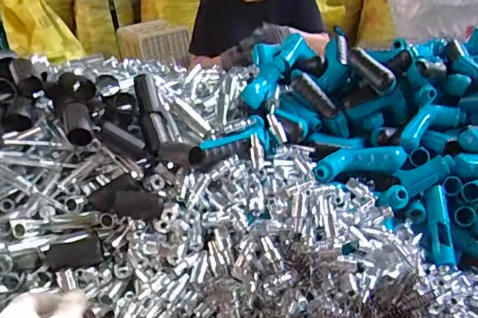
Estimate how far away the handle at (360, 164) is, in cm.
67.6
